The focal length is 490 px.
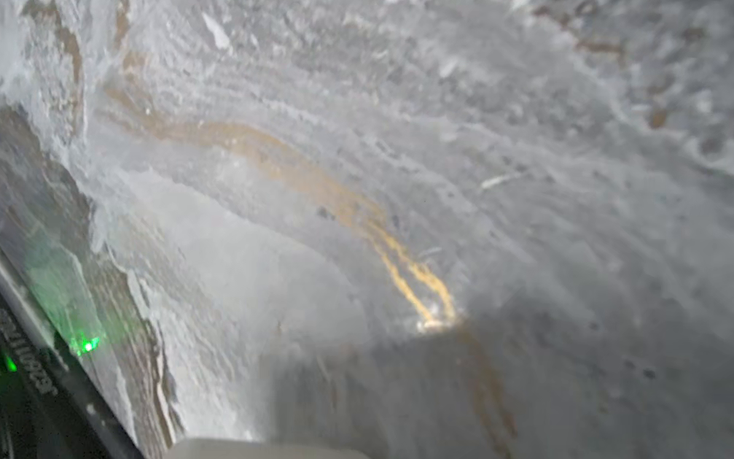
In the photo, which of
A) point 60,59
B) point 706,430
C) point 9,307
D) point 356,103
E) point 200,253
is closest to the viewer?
point 706,430

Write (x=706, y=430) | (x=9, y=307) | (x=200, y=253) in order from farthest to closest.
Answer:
(x=9, y=307), (x=200, y=253), (x=706, y=430)

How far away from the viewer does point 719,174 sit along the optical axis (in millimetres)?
78

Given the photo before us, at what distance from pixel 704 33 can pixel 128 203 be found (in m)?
0.128

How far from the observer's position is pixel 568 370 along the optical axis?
0.283 feet

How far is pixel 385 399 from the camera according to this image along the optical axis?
0.328 ft

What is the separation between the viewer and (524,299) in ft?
0.290

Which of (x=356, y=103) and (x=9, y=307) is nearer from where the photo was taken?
(x=356, y=103)

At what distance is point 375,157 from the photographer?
3.87 inches

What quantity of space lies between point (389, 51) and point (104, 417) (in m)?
0.137

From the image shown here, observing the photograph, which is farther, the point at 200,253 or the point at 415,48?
the point at 200,253

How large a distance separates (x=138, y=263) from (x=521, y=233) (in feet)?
0.334

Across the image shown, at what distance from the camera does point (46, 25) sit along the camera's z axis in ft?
0.481

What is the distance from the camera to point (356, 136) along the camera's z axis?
0.100 metres

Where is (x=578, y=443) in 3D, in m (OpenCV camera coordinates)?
(0.033, 0.032, 0.086)

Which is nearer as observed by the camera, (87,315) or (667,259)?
(667,259)

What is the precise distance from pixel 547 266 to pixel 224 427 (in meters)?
0.086

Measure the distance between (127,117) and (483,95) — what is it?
0.097m

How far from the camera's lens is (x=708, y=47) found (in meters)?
0.078

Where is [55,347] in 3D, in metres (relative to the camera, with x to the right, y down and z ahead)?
(-0.112, 0.040, 0.158)

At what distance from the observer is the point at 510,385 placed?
90 millimetres

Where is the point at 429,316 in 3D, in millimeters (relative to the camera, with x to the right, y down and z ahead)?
(11, 15, 95)

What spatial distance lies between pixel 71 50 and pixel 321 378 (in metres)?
0.122
